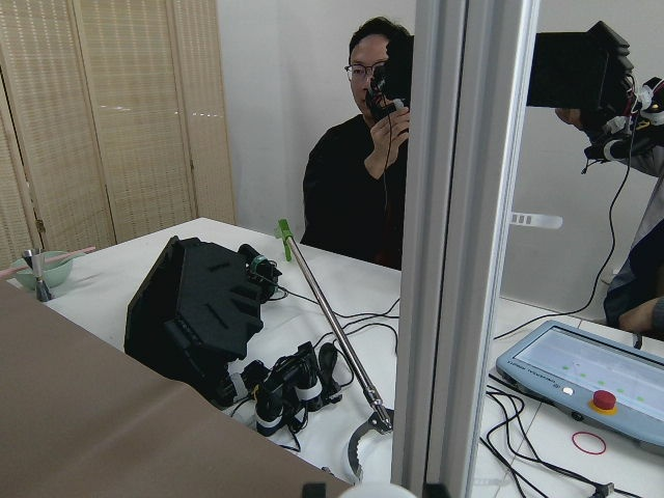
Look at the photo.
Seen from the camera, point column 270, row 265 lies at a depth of 106 cm.
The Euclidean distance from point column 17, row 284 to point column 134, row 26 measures 123 cm.
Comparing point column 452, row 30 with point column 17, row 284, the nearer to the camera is point column 452, row 30.
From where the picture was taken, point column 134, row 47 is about 190 cm away.
